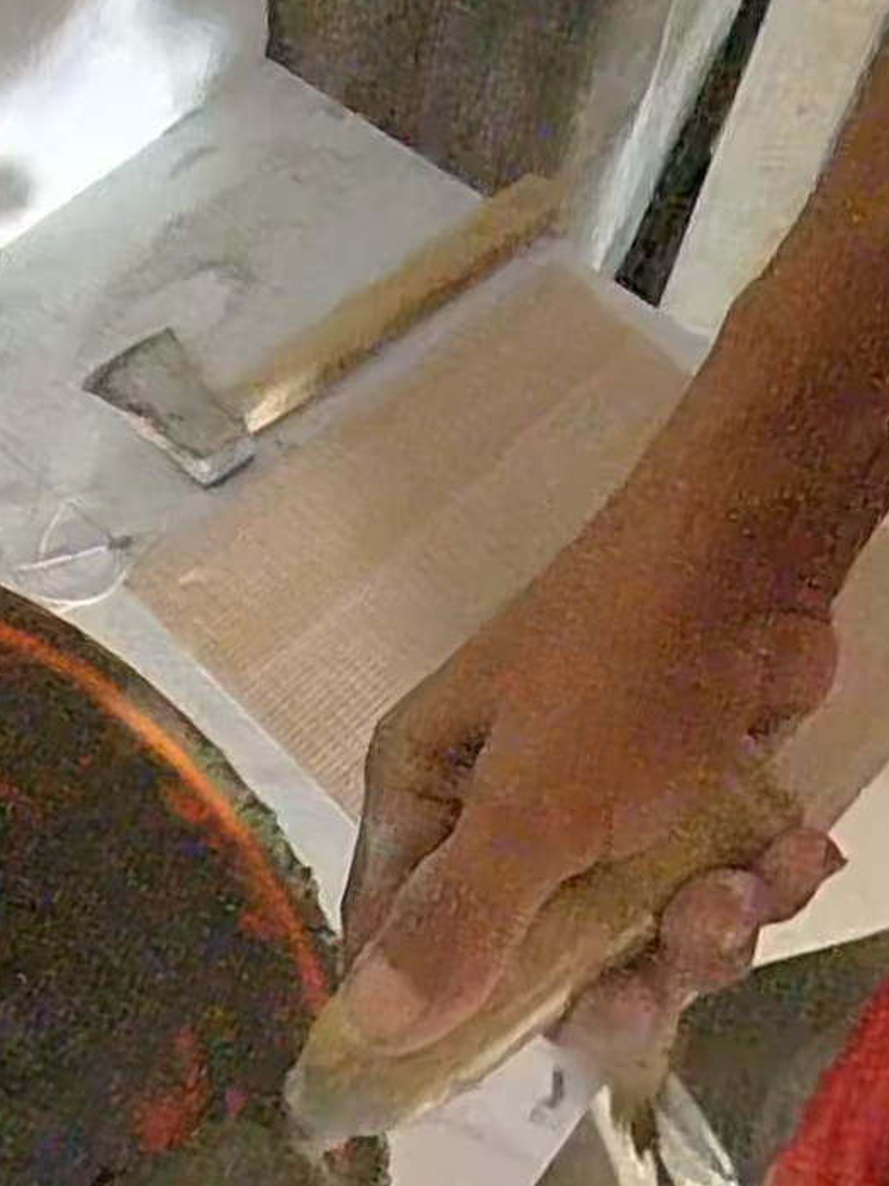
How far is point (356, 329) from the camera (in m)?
0.62
